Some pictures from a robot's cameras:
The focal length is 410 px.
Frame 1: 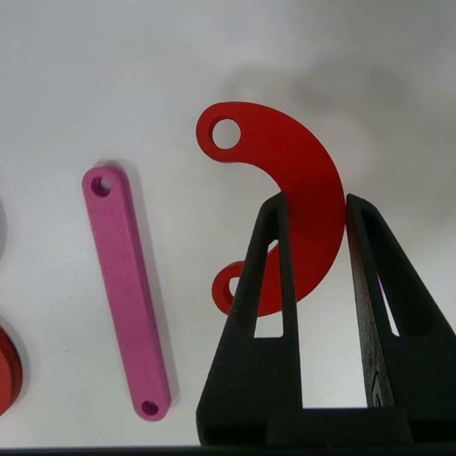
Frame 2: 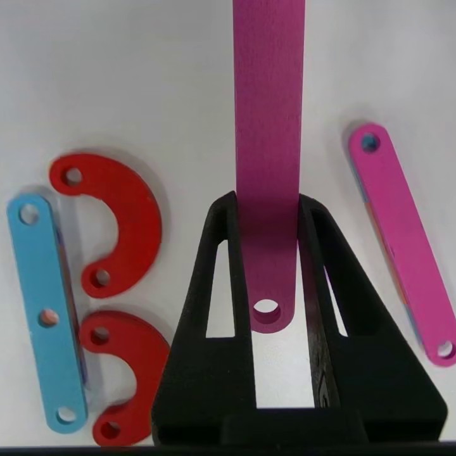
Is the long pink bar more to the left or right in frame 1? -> left
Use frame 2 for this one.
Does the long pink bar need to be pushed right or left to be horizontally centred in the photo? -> left
